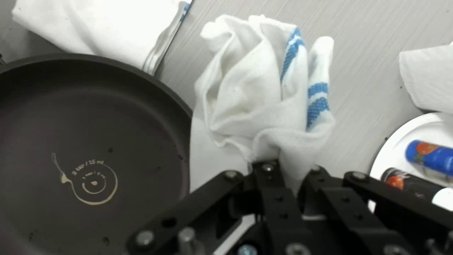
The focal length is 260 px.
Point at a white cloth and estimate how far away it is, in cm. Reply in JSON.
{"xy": [425, 63], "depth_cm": 37.3}
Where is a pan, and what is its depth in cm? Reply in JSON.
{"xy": [95, 120], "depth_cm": 33.0}
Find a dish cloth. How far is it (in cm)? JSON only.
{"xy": [263, 119], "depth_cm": 14.1}
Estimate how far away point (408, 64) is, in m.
0.398
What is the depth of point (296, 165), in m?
0.131
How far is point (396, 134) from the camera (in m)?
0.419
